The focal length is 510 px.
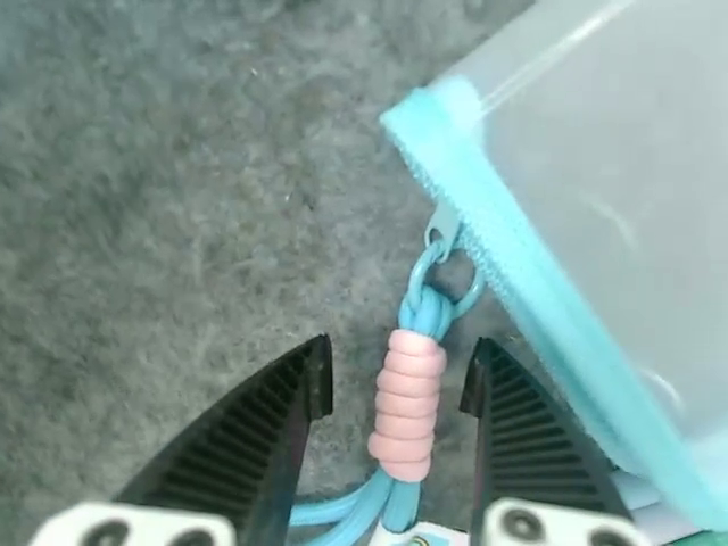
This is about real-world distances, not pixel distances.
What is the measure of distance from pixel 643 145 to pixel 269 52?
0.284 feet

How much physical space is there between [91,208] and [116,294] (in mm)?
21

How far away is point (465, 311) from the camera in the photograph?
12.8 centimetres

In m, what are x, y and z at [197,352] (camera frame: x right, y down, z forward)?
(-0.045, 0.020, 0.129)

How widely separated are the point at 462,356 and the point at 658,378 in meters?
0.053

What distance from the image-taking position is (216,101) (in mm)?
113

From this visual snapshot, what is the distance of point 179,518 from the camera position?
0.234 ft

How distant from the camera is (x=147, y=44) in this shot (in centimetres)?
11.0

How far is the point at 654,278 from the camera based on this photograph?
0.128 metres

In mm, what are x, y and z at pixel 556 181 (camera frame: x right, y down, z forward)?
(42, -21, 120)

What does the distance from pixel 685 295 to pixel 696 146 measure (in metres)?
0.037

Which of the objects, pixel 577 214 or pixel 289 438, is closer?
pixel 289 438

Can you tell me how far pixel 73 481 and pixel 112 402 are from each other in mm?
28

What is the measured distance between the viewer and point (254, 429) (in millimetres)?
95

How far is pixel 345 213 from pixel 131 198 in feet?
0.161

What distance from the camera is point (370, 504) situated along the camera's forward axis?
130 millimetres

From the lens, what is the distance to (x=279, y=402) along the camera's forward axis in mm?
103

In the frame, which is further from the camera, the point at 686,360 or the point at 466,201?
the point at 686,360

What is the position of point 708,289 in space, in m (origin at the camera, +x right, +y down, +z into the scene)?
(0.083, 0.004, 0.129)

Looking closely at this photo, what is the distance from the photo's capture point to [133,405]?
133mm

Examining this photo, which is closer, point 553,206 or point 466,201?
point 466,201
